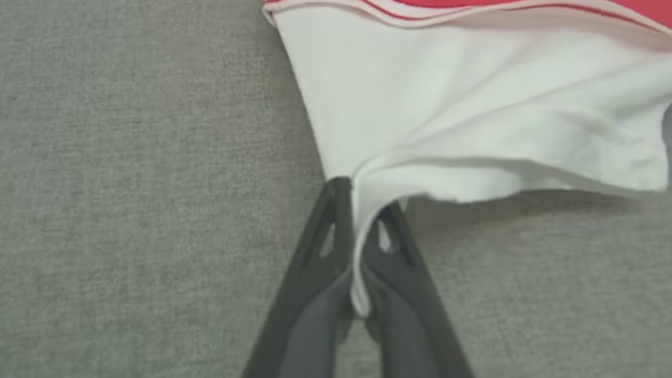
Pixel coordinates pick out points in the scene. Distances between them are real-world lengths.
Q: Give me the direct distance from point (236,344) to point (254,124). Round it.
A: The distance is about 7 cm.
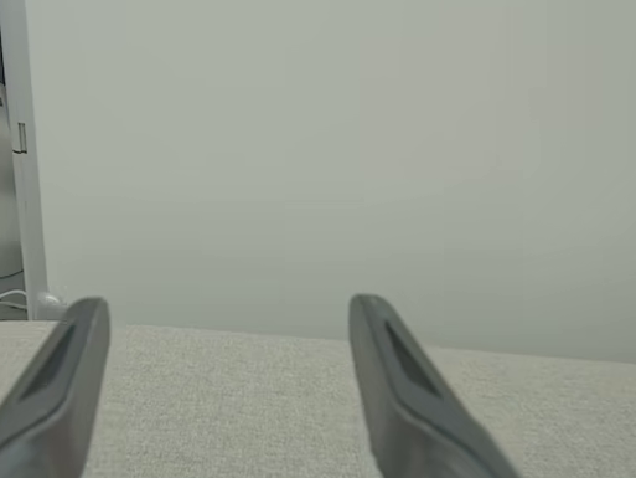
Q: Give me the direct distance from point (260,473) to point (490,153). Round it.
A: The distance is about 41 cm.
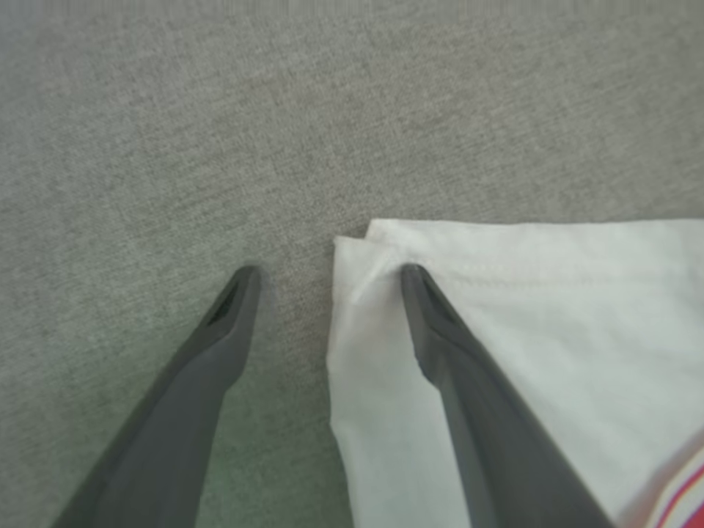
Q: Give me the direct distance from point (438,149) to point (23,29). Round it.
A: The distance is about 10 cm.
